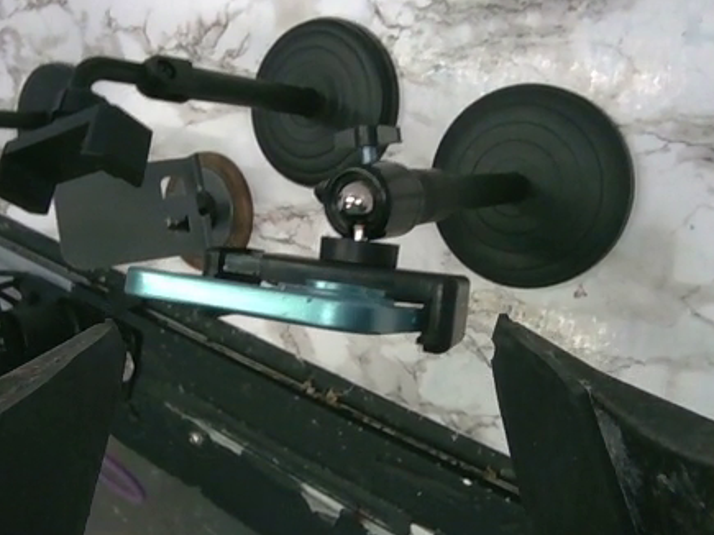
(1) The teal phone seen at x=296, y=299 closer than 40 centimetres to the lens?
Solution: yes
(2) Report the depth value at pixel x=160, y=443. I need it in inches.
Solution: approx. 22.1 inches
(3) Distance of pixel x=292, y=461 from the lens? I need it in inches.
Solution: approx. 19.0 inches
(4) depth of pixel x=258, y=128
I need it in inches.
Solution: approx. 17.7 inches
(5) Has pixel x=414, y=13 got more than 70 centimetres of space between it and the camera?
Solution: no
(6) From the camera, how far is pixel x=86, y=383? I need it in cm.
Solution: approx. 12.4 centimetres
